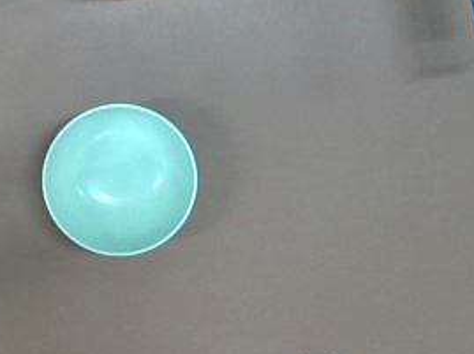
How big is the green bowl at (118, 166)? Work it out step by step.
True span: about 13.6 cm
Edges: (43, 180), (196, 180)
Span in the image = 196 - 43 = 153 px
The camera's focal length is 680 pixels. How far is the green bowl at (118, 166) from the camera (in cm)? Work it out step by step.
Distance from the camera = focal length * true span / span in the image = 680 * 13.6 / 153 = 60.4 cm
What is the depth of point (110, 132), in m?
0.622
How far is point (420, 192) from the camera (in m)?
0.641
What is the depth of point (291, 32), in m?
0.624
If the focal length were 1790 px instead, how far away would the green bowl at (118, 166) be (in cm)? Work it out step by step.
Distance from the camera = focal length * true span / span in the image = 1790 * 13.6 / 153 = 159.1 cm
